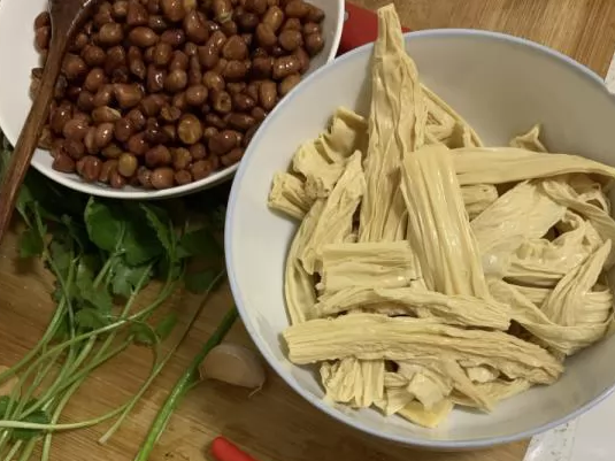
The width of the peeled garlic clove at pixel 233,366 is 0.7 inches.
From the wooden spoon at pixel 64,25 to the peeled garlic clove at pixel 233,366 it is 6.5 inches.
From one end to the other, the peeled garlic clove at pixel 233,366 is roughly 1.1 inches.
